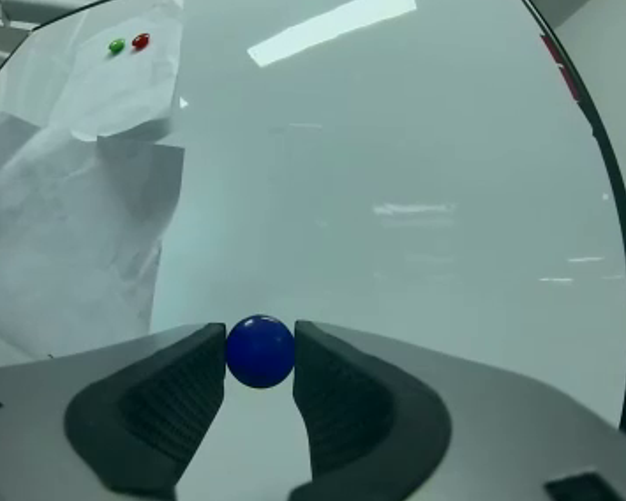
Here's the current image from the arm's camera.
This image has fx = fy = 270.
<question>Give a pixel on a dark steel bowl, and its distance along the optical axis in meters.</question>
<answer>This photo doesn't show any dark steel bowl.</answer>
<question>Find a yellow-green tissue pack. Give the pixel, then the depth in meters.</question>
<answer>I can't tell, because I don't see any yellow-green tissue pack.</answer>
